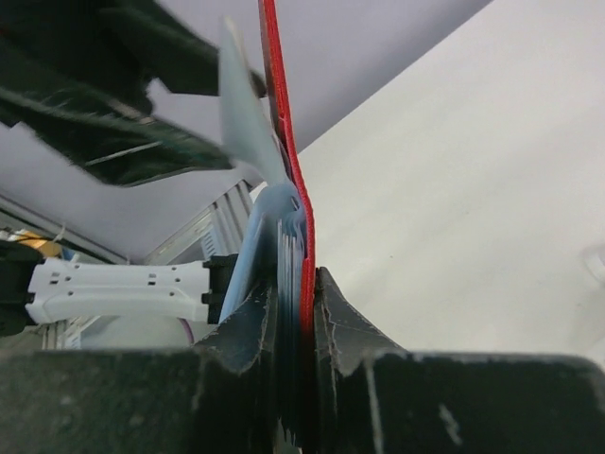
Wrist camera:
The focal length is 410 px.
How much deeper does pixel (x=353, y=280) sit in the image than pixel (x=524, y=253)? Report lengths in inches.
4.1 inches

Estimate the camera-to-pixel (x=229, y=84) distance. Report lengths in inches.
5.7 inches

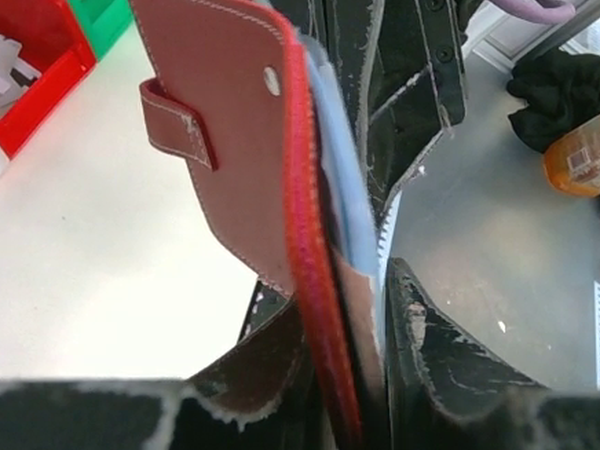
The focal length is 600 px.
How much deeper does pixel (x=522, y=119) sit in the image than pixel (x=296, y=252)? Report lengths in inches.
29.3 inches

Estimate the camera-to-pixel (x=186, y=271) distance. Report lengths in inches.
21.1 inches

